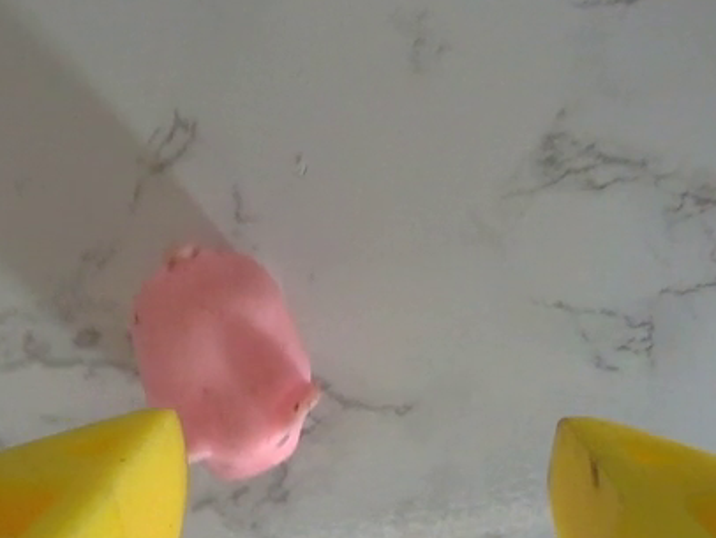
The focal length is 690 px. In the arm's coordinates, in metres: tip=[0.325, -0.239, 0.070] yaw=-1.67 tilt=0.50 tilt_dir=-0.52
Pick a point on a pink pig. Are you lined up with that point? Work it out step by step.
Pink pig: pixel (219, 348)
Going straight down, the gripper lands at: (315, 352)
Gap right in the image ≈ -0.021 m
Gap up in the image ≈ 0.007 m
Image right, in the arm's axes = (cos(yaw), sin(yaw)) = (cos(-1.67), sin(-1.67)) = (-0.099, -0.995)
Image up, in the arm's axes = (-sin(yaw), cos(yaw)) = (0.995, -0.099)
Move = gap right · image right + gap up · image up = -0.021 · (-0.099, -0.995) + 0.007 · (0.995, -0.099) = (0.009, 0.020) m
Target = tip + move = (0.325, -0.239) + (0.009, 0.020) = (0.334, -0.219) m
Distance to move = √(0.009² + 0.020²) = 0.022 m
Lined up (within 0.02 m)? 0.022 ≥ 0.02, so no
